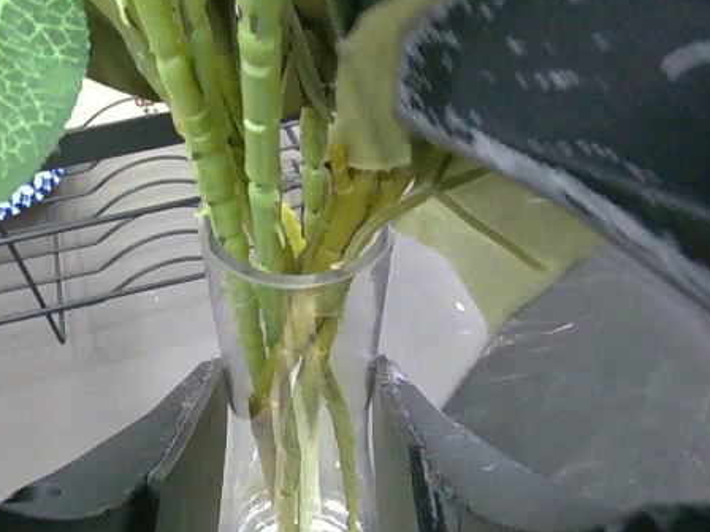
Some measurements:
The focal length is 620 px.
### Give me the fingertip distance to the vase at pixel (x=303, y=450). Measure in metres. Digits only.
0.017

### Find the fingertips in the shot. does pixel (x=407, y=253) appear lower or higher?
higher

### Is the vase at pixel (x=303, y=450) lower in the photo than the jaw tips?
yes

